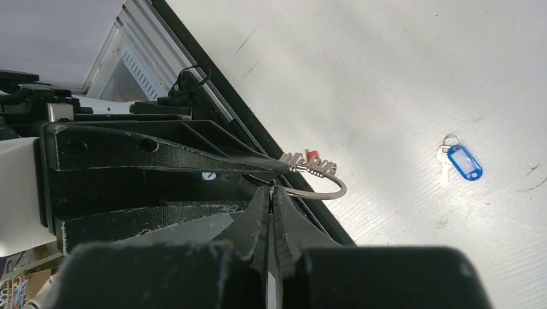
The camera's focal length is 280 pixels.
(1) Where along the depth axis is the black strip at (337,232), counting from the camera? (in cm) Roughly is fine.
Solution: 44
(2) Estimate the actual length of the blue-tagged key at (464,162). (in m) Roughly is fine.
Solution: 0.05
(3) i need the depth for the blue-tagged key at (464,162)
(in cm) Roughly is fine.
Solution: 34
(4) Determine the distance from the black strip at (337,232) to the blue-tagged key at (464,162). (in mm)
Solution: 200
